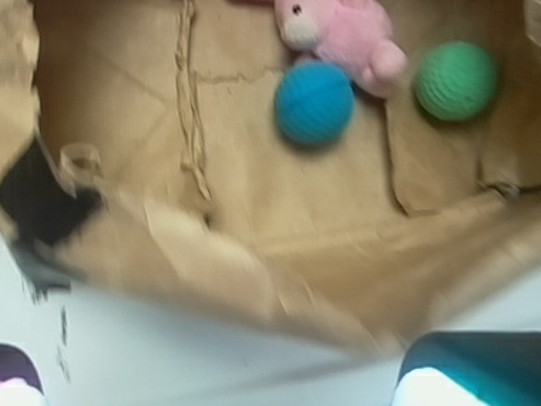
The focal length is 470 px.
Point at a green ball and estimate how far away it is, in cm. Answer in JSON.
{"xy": [456, 76], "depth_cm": 22.6}
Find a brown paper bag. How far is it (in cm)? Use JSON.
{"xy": [96, 84], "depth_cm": 25.0}
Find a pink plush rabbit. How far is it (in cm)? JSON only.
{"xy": [336, 23], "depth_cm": 23.0}
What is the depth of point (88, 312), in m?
0.243
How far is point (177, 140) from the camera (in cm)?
24.8
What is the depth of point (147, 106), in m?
0.250
